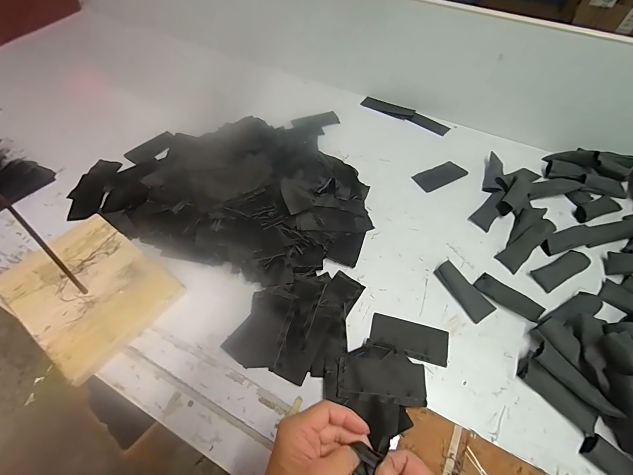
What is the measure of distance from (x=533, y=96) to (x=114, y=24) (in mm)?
1368

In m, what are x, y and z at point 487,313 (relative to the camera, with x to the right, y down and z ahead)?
(0.276, 0.122, 0.525)

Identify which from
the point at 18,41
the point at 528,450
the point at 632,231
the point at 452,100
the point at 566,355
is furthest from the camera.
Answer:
the point at 18,41

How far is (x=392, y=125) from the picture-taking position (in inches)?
33.07

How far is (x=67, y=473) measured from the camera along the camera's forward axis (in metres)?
1.04

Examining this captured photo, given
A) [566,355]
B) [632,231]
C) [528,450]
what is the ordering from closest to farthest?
[528,450], [566,355], [632,231]

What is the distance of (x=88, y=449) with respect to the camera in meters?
1.08

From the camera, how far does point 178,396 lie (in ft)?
1.47

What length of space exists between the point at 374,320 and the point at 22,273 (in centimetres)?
58.3

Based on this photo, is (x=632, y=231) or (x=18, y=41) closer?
(x=632, y=231)

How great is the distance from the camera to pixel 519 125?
76.1 cm

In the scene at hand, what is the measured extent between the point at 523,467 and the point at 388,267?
31.6cm

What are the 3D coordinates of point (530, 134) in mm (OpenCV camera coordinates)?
(503, -241, 767)

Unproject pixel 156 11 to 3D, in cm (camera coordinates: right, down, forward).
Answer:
(-54.2, -76.2, 110.5)

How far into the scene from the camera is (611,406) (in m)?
0.41

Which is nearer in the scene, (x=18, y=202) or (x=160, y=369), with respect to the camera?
(x=160, y=369)

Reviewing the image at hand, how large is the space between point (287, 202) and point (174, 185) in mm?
201

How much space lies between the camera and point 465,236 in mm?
623

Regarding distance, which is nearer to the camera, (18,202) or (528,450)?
(528,450)

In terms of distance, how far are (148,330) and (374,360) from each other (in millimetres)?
340

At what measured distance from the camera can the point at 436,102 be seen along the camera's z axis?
83.8 cm

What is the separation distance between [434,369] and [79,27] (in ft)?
5.08

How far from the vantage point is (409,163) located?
0.75 m
